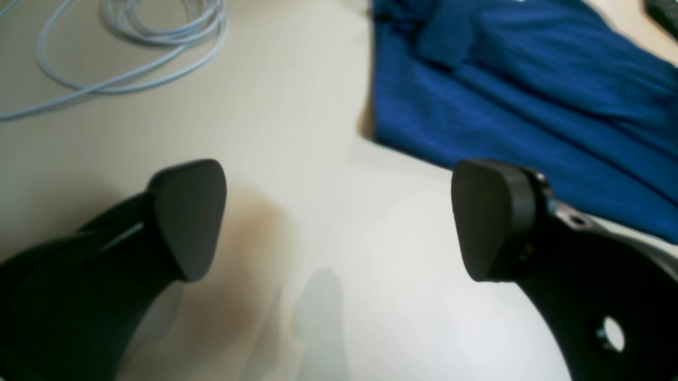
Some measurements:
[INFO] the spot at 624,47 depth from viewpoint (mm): 332
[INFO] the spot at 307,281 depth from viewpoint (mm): 193
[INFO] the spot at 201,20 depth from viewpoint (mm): 266
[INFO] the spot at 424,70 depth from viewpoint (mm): 280
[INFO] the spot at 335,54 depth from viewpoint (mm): 278
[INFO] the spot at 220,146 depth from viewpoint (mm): 226
